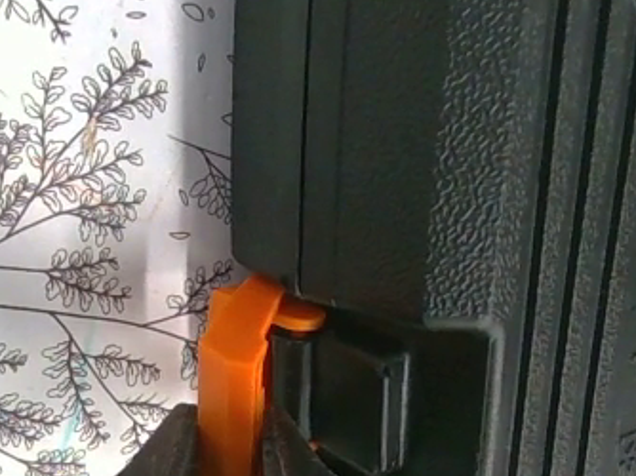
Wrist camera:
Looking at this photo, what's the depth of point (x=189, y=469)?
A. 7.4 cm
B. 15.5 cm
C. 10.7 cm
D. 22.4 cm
C
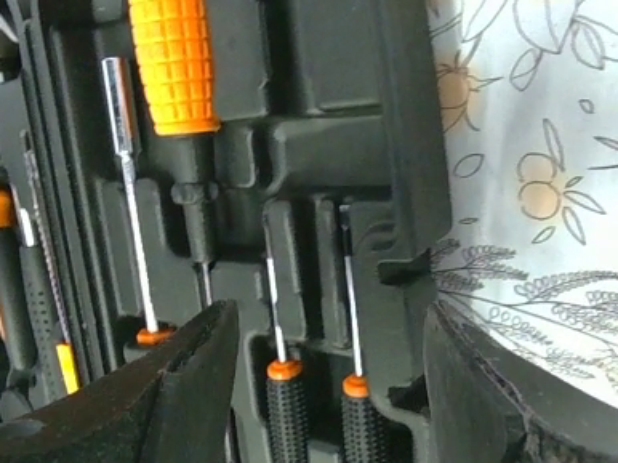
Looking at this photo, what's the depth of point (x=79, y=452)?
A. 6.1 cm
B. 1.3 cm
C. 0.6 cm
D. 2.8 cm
A
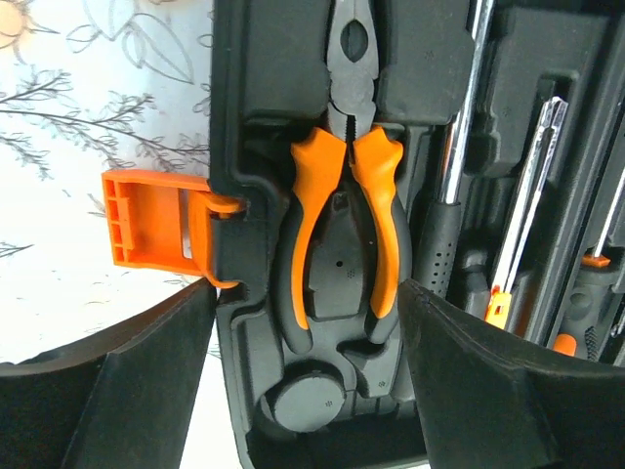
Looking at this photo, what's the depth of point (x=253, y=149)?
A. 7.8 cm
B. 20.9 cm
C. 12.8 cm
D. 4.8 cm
C
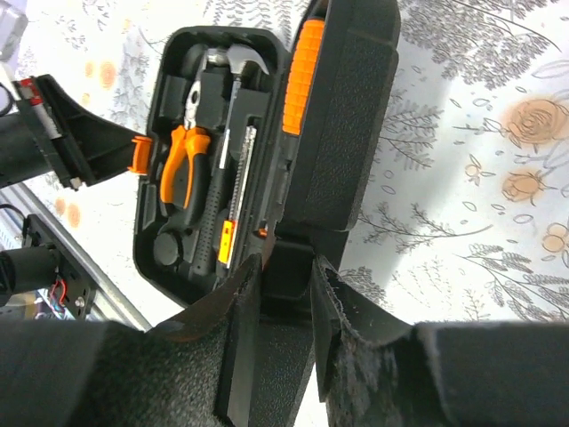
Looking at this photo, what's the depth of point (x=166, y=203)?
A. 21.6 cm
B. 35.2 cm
B
